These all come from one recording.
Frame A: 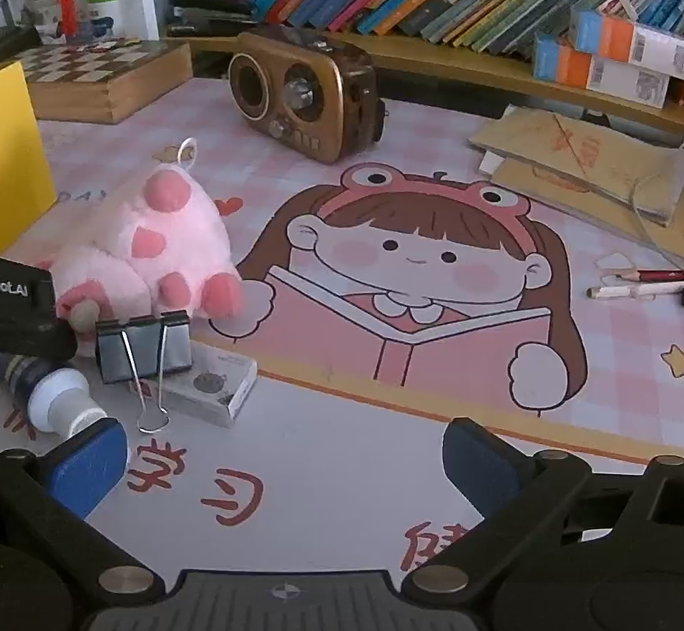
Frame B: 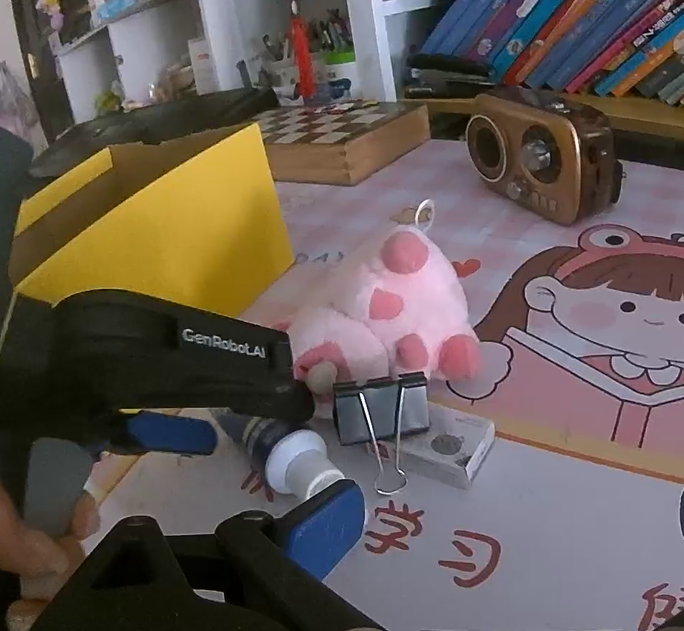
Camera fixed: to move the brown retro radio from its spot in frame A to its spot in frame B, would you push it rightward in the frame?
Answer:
Yes.
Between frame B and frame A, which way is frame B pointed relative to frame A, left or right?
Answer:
Left.
